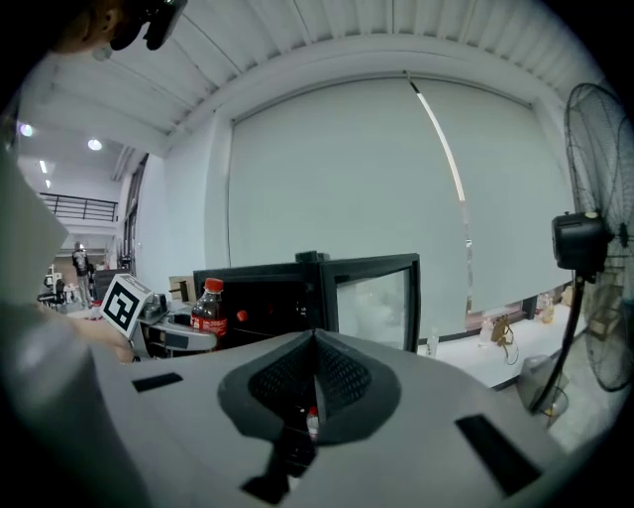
Tell me which of the point at 283,238 and the point at 316,301 sits nearer to the lens. The point at 316,301.
How much distance separates the camera from the point at 366,245? No need to be exact. Write numbers in words. Eight hundred forty-three millimetres.
Estimate depth: the bottle located at 209,309. No need to be exact. Write numbers in words. One hundred eighty-nine millimetres.
closest to cam between the point at 353,156 and the point at 405,281? The point at 405,281.
Tell me if the point at 378,217 is beyond 400 millimetres from the camera. Yes.
What distance separates the point at 202,275 from the camera? No need to be exact. Write numbers in words. Three hundred twenty-eight millimetres.
